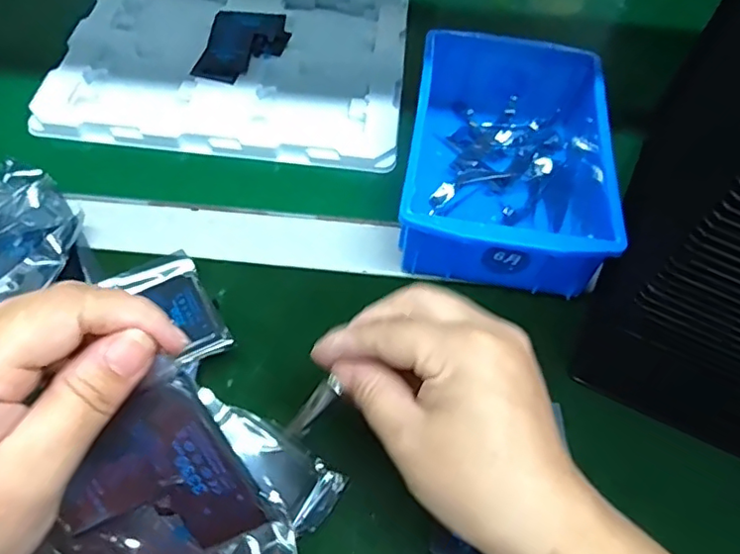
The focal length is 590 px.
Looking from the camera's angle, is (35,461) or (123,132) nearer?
(35,461)

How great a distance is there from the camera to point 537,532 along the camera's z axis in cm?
19.8

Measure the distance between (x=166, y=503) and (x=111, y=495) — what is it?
0.83 inches

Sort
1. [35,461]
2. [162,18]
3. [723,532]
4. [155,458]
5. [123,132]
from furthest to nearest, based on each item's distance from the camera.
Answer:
[162,18] → [123,132] → [723,532] → [155,458] → [35,461]

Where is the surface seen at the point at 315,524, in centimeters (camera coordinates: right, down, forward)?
(-2.8, 12.8, 30.2)

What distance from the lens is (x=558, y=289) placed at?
1.246ft

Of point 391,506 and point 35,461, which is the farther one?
point 391,506

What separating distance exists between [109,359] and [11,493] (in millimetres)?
44

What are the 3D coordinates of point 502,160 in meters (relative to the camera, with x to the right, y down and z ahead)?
(0.102, -0.090, 0.452)

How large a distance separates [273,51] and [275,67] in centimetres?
1.5

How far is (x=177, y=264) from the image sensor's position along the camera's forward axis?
375 millimetres

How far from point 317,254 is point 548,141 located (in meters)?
0.211

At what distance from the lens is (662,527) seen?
41.7cm

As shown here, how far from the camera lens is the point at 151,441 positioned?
0.656 feet

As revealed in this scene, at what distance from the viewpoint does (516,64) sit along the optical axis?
46.3 cm

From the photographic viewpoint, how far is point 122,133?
44.5cm

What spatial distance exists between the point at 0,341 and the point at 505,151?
0.380 metres

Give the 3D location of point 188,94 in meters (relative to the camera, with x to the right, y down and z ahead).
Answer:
(-0.146, -0.147, 0.470)

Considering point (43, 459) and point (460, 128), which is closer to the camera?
point (43, 459)

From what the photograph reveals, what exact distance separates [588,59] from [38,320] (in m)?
0.425

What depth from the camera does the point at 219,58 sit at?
18.90 inches

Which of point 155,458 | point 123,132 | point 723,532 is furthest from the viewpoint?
point 123,132

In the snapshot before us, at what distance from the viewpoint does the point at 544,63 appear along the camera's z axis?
45.8cm
